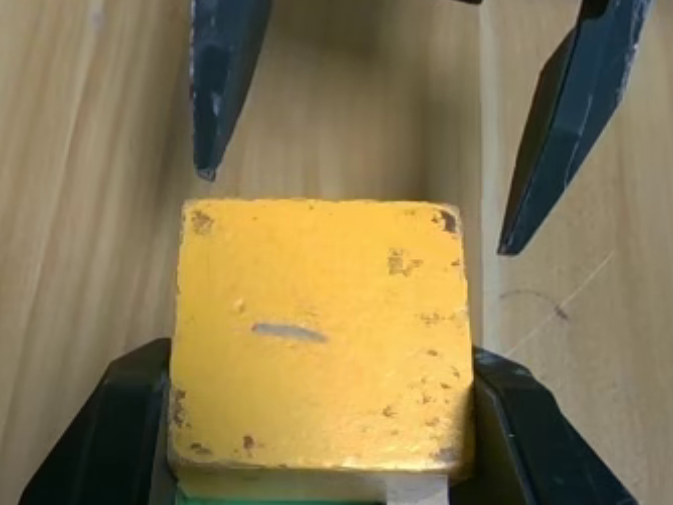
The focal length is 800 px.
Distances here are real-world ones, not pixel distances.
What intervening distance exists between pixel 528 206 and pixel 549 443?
10.4 cm

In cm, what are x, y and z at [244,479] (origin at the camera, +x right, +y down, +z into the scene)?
(-1.3, 3.1, 10.6)

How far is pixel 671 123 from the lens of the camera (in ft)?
0.994

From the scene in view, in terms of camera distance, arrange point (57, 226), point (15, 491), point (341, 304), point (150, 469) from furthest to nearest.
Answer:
point (57, 226), point (15, 491), point (341, 304), point (150, 469)

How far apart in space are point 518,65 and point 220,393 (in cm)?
23.5

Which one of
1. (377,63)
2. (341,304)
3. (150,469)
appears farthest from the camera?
(377,63)

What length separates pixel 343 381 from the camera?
0.348 feet

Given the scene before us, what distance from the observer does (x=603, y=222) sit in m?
0.278

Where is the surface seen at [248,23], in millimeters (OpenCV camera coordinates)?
(-21, -54, 194)

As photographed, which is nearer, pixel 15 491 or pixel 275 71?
pixel 15 491

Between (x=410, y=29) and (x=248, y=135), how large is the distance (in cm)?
7.8

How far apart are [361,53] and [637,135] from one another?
0.103 metres

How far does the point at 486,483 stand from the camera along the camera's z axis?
9.8 cm

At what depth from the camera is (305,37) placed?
0.986ft

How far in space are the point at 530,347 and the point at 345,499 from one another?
145mm

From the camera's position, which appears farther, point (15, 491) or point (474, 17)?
point (474, 17)

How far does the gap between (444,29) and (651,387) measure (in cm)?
14.9

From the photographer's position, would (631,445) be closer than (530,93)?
Yes

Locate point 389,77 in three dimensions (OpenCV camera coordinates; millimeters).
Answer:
(18, -62, 296)

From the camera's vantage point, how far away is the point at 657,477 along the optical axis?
0.779ft

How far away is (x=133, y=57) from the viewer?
28.6 cm

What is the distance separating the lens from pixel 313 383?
0.106 metres

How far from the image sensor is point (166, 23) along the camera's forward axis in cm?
29.5
